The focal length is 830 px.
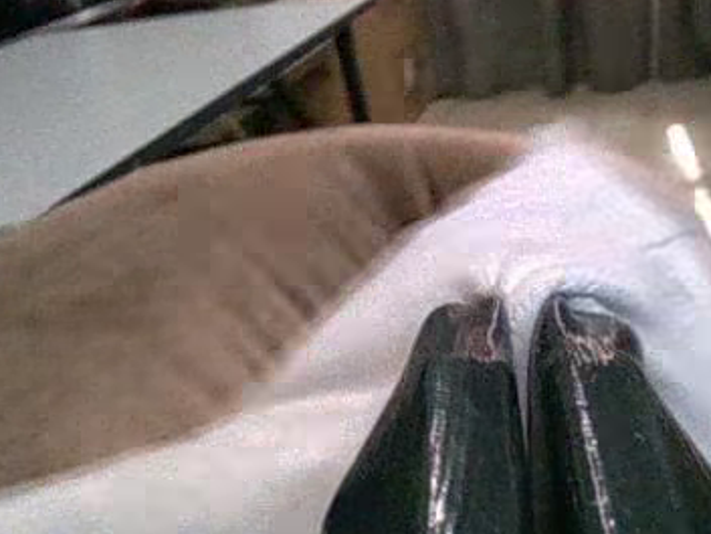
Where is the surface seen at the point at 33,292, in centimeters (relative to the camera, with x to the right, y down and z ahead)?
(-18.9, 1.5, 50.9)

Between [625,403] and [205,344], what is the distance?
488 mm

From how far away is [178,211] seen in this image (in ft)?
1.97

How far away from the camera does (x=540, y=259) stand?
0.337ft

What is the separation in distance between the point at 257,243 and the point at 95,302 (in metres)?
0.13

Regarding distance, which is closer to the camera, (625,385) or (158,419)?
(625,385)

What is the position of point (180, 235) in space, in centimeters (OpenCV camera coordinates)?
(-11.9, -2.2, 58.6)

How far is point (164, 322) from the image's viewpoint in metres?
0.53

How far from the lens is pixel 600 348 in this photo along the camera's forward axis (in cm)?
8.0

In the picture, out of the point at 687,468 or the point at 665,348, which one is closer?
the point at 687,468

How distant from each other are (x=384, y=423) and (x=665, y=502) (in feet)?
0.08

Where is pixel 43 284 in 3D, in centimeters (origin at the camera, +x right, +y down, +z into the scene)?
(-18.6, 1.0, 51.6)

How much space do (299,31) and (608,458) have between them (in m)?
1.06

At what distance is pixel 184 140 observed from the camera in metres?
0.79

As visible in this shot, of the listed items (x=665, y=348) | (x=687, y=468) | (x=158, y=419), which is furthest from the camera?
(x=158, y=419)

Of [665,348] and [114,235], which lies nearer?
[665,348]

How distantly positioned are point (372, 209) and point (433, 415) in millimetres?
609

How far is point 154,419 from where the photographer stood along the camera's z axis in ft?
1.60

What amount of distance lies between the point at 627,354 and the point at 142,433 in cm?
43.0

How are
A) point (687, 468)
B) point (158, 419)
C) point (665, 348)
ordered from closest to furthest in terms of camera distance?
point (687, 468) → point (665, 348) → point (158, 419)

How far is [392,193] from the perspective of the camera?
688 mm

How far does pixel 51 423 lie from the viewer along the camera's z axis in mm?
450

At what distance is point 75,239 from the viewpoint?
1.819 feet
